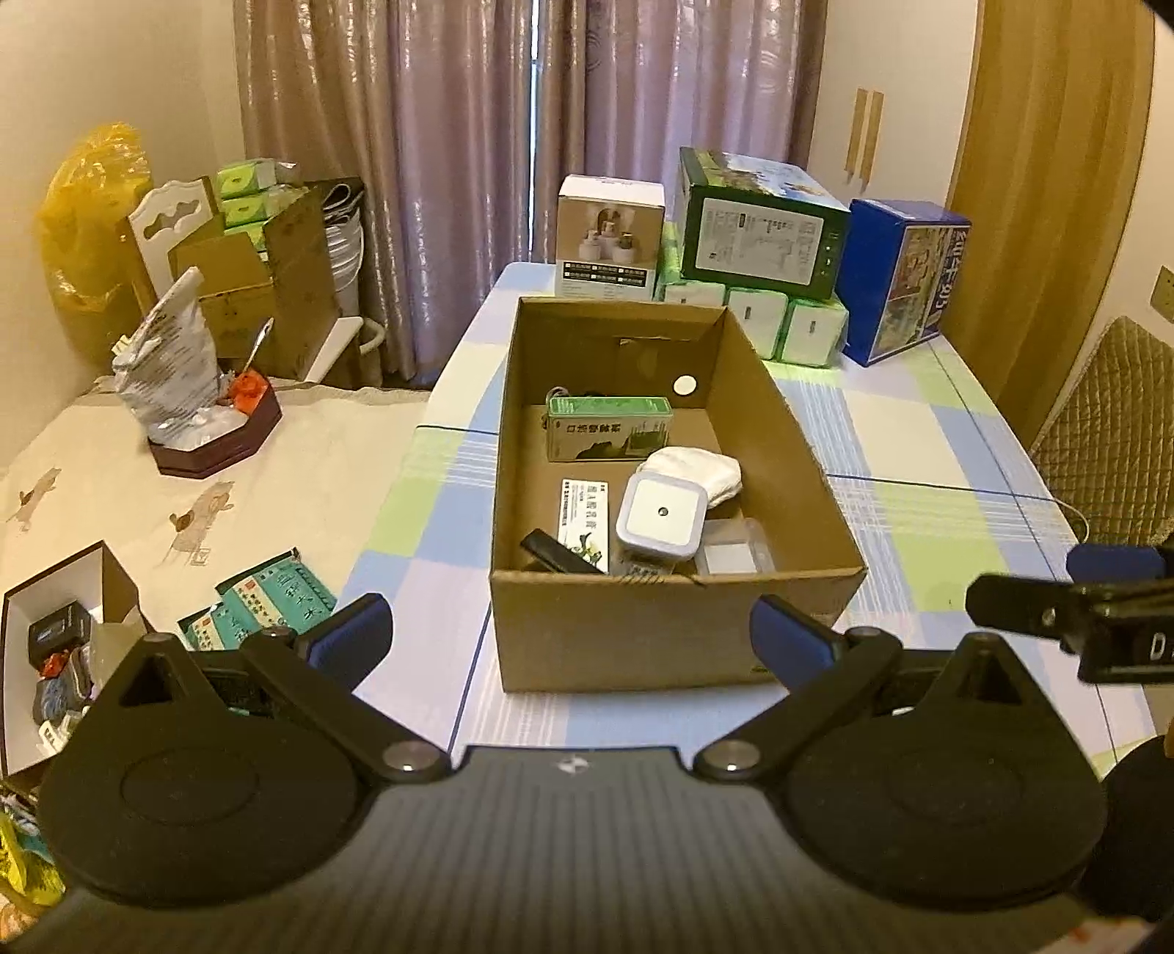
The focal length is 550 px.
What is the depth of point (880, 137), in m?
0.904
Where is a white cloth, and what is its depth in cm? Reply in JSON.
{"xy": [706, 468], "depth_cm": 47.0}
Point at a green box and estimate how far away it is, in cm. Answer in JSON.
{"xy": [585, 428], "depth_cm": 50.9}
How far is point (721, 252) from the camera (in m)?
0.621
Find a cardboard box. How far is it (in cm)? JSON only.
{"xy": [569, 634], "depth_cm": 29.8}
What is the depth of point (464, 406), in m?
0.599
